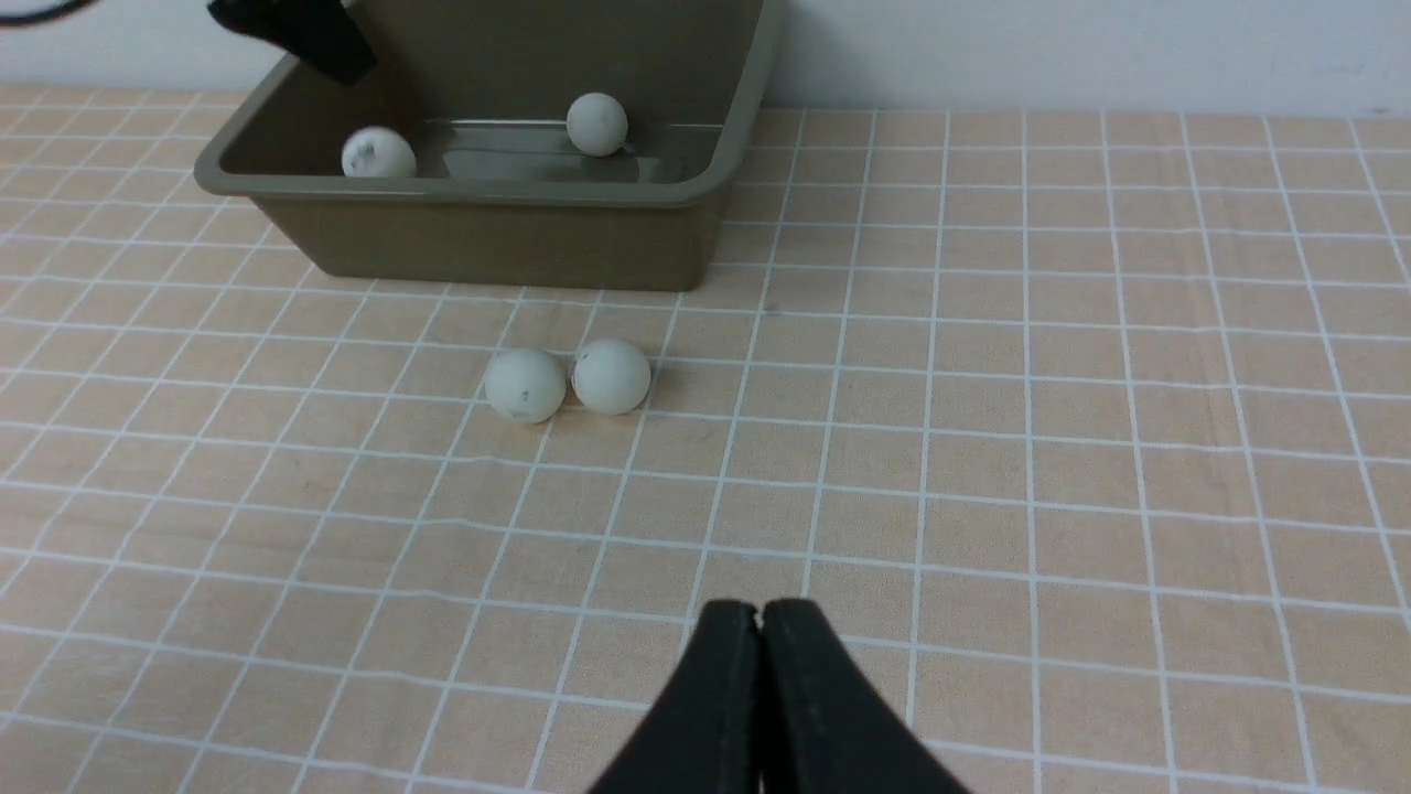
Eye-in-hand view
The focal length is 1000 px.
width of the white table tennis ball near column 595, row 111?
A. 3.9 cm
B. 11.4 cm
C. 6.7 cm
A.

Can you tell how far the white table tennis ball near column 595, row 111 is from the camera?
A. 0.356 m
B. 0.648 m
B.

